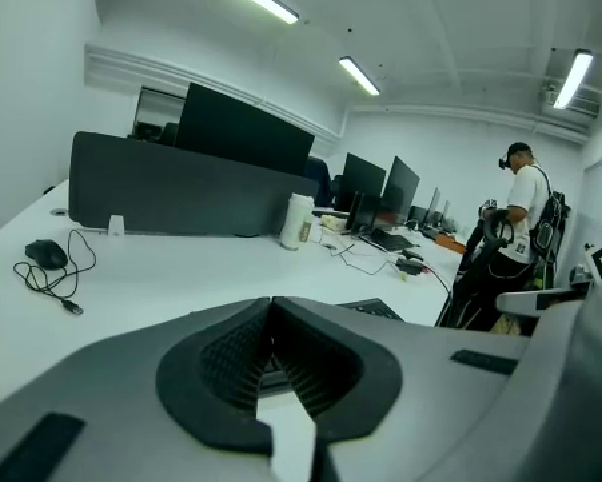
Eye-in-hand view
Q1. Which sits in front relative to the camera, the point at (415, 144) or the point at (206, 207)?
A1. The point at (206, 207) sits closer.

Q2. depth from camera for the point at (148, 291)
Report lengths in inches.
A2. Maybe 12.2 inches.

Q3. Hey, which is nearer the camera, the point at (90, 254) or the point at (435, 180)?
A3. The point at (90, 254) is the nearer one.

